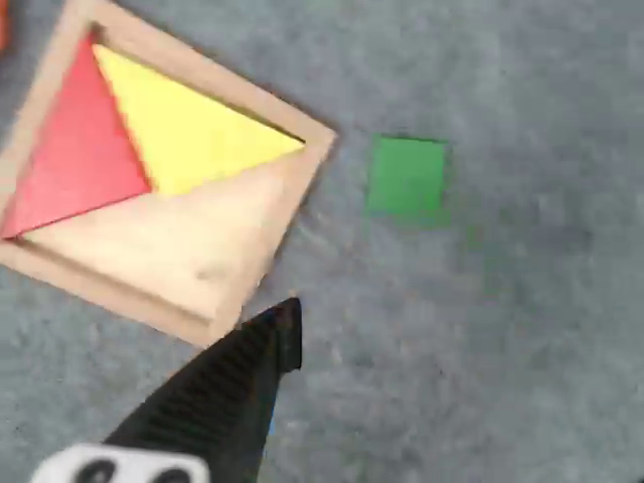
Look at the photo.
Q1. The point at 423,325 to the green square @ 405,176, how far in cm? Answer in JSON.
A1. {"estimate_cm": 8.7}

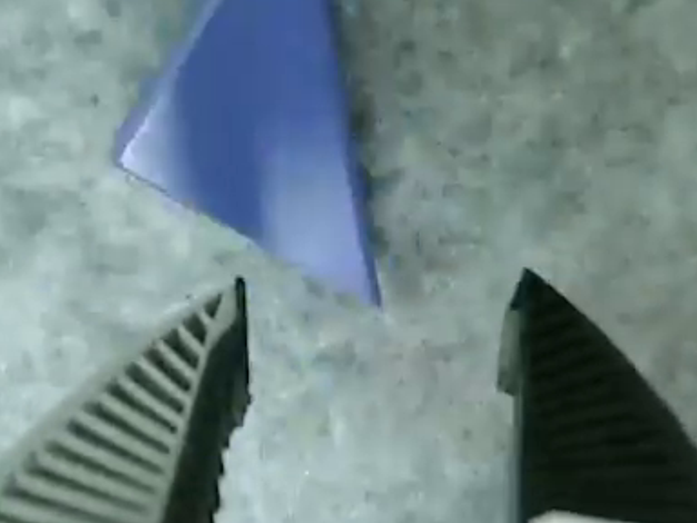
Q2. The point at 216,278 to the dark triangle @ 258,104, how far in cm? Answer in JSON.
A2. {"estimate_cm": 3.7}

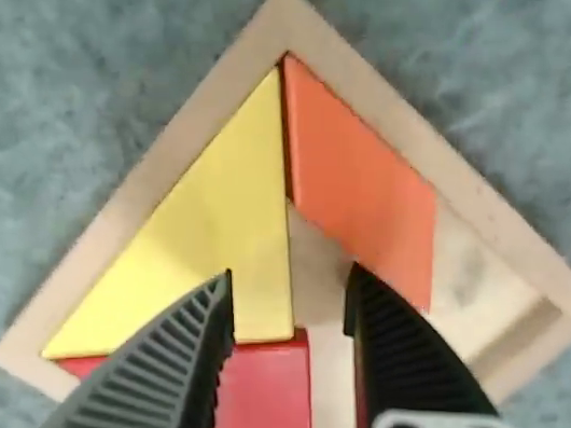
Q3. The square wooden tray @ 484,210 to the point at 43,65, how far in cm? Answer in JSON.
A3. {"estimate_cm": 10.8}

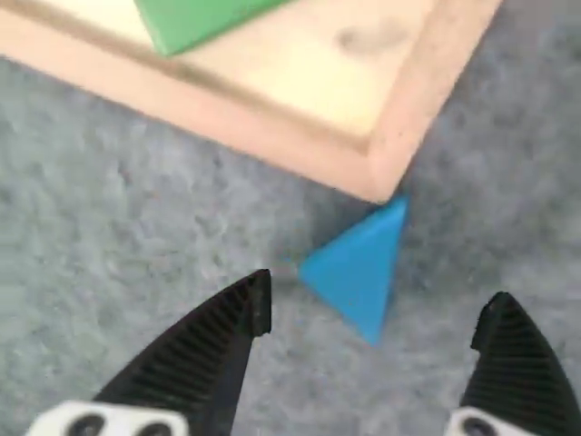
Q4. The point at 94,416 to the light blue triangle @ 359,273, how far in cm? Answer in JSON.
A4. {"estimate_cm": 7.4}

